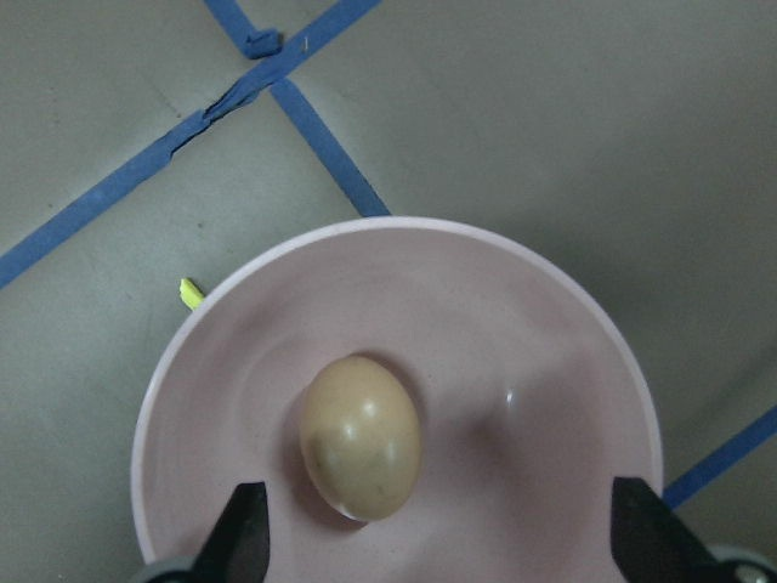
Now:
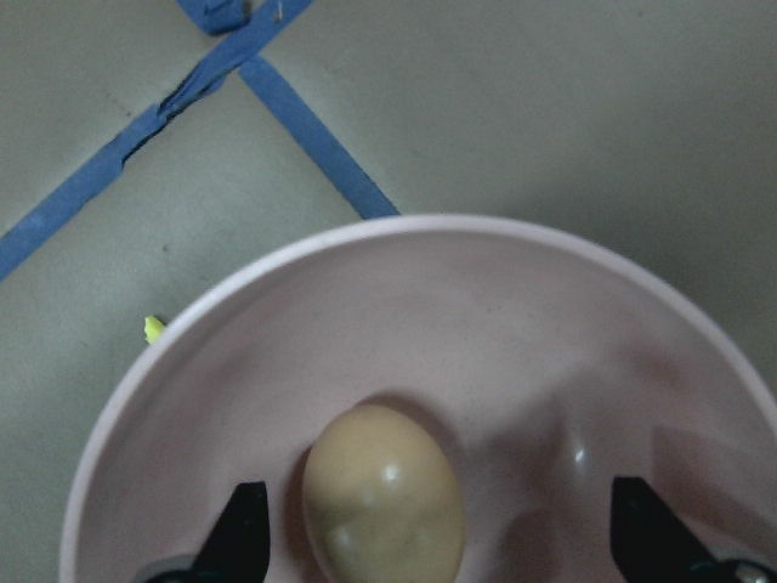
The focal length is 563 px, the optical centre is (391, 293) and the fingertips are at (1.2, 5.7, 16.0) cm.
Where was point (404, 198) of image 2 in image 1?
[393, 200]
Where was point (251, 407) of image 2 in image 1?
[265, 353]
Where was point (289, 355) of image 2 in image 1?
[297, 315]
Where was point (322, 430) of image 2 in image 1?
[316, 374]
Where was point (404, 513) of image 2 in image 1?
[376, 435]
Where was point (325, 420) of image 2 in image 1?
[320, 367]
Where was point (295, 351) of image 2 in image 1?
[302, 313]
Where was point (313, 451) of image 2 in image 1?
[310, 389]
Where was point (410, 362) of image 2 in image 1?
[389, 328]
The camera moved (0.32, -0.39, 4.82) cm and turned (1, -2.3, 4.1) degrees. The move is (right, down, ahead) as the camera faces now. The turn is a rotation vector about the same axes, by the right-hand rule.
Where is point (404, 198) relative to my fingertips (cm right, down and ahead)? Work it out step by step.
In image 1: (393, 200)
Lens distortion: small
Corrected for the turn = (393, 200) rotated by (-1, 2.3, -4.1) degrees = (409, 209)
Disparity in y = 209 − 198 = 11 px
Pixels from centre = 209 − 293 = -84 px
Depth = (focal length × move down − pixels from centre × move ahead) ÷ disparity = (563 × (-0.39) − (-84) × 4.82) ÷ 11 = (-219.57 − (-404.88)) ÷ 11 = 185.31 ÷ 11 = 16.8 cm
Right of the camera = (x − centre x) × depth ÷ focal length = (404 − 391) × 16.8 ÷ 563 = 0.4 cm
Down from the camera = (y − centre y) × depth ÷ focal length = (198 − 293) × 16.8 ÷ 563 = -2.8 cm
Offset = (right, down, depth) − fingertips = (0.4, -2.8, 16.8) − (1.2, 5.7, 16.0) = (-0.8, -8.5, 0.8) cm
Between the fingers? no
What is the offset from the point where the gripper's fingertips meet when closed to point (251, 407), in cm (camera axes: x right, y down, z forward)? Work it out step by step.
In image 1: (265, 353)
Lens distortion: small
Corrected for the turn = (265, 353) rotated by (-1, 2.3, -4.1) degrees = (293, 370)
Disparity in x = 293 − 251 = 42 px
Pixels from centre = 293 − 391 = -98 px
Depth = (focal length × move right − pixels from centre × move ahead) ÷ disparity = (563 × 0.32 − (-98) × 4.82) ÷ 42 = (180.16 − (-472.36)) ÷ 42 = 652.52 ÷ 42 = 15.5 cm
Right of the camera = (x − centre x) × depth ÷ focal length = (251 − 391) × 15.5 ÷ 563 = -3.9 cm
Down from the camera = (y − centre y) × depth ÷ focal length = (407 − 293) × 15.5 ÷ 563 = 3.1 cm
Offset = (right, down, depth) − fingertips = (-3.9, 3.1, 15.5) − (1.2, 5.7, 16.0) = (-5.1, -2.6, -0.5) cm
Between the fingers? no
